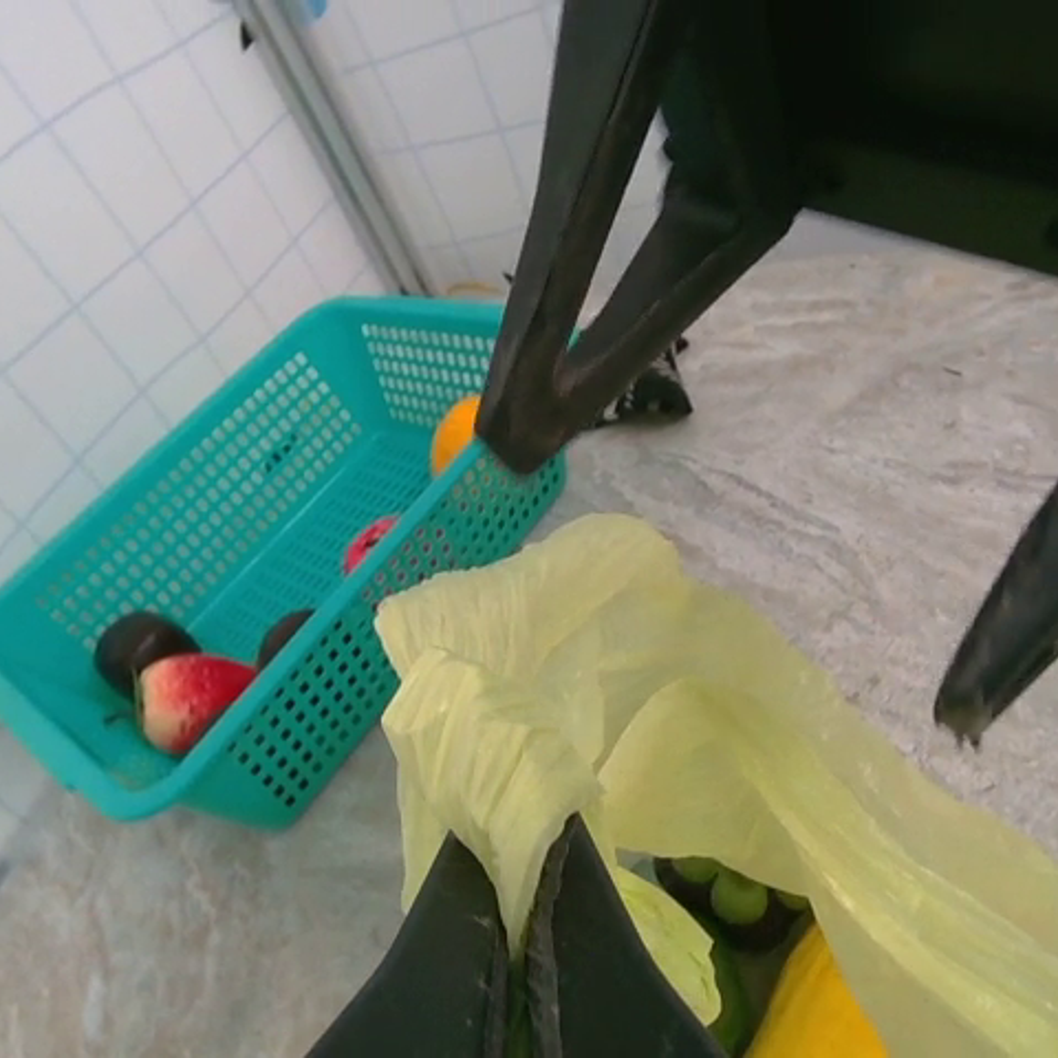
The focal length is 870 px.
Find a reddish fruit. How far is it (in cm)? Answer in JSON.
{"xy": [186, 688], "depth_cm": 49.0}
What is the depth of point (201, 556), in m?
0.605
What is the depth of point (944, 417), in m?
0.480
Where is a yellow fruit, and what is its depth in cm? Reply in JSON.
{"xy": [812, 1019], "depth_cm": 29.1}
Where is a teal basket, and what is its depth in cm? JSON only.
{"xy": [225, 530], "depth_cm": 61.4}
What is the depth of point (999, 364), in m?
0.492
